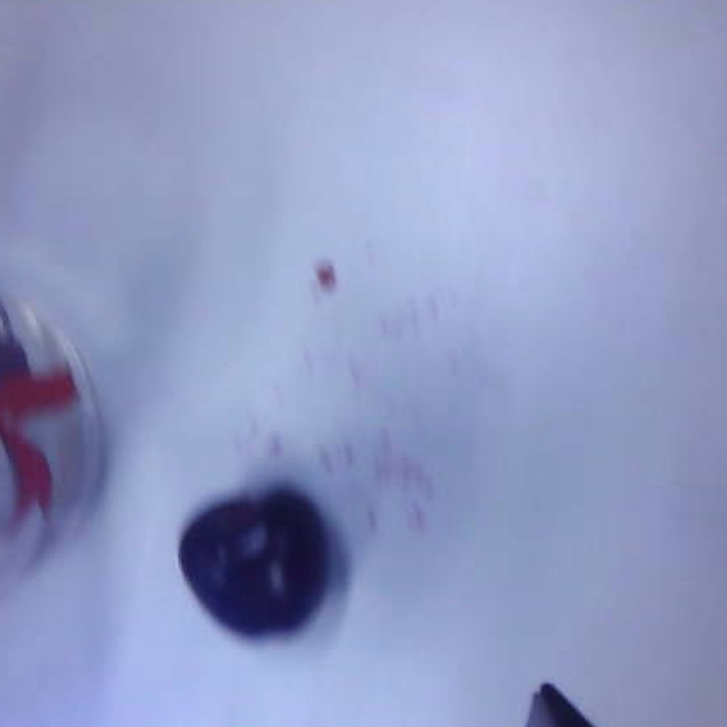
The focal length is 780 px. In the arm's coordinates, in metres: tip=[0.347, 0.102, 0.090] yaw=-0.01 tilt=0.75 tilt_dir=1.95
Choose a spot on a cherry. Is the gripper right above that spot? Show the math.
Cherry: pixel (259, 559)
Spot straight below the gripper: (386, 613)
Error right in the image ~ -0.018 m
Error up in the image ~ 0.012 m
Image right, in the arm's axes = (cos(yaw), sin(yaw)) = (cos(-0.01), sin(-0.01)) = (1.000, -0.010)
Image up, in the arm's axes = (-sin(yaw), cos(yaw)) = (0.010, 1.000)
Move = error right * image right + error up * image up = -0.018 * (1.000, -0.010) + 0.012 * (0.010, 1.000) = (-0.018, 0.012) m
Target = tip + move = (0.347, 0.102) + (-0.018, 0.012) = (0.329, 0.114) m
Length of the move = sqrt((-0.018)**2 + 0.012**2) = 0.022 m
Lined up (within 0.02 m)? 0.022 >= 0.02, so no
